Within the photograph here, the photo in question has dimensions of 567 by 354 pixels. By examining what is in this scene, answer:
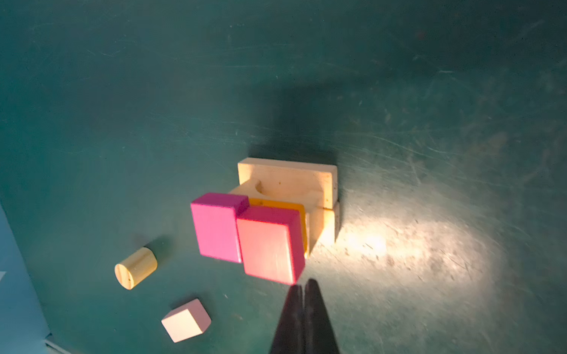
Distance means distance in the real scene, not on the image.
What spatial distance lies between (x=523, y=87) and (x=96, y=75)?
348mm

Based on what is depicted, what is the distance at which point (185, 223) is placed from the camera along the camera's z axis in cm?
27.1

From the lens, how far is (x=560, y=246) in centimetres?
13.3

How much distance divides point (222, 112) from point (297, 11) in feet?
0.301

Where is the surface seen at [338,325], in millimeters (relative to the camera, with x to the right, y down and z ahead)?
(47, 115, 222)

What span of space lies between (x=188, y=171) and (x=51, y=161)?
0.824 feet

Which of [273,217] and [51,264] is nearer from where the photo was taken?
[273,217]

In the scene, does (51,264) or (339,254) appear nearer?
(339,254)

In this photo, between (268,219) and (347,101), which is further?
(347,101)

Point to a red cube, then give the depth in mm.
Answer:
[269, 245], 123 mm

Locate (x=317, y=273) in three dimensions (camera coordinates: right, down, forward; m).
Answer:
(0.029, 0.072, 0.214)

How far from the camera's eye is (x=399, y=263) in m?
0.179

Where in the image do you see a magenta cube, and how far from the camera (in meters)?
(216,227), 0.136 meters

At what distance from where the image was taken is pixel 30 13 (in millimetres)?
283

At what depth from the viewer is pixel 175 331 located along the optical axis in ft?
1.034

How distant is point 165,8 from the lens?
19.9 centimetres

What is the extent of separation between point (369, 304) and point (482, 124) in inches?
5.60

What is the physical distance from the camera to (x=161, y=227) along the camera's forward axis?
0.957ft

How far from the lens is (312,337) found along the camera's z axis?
7.2cm
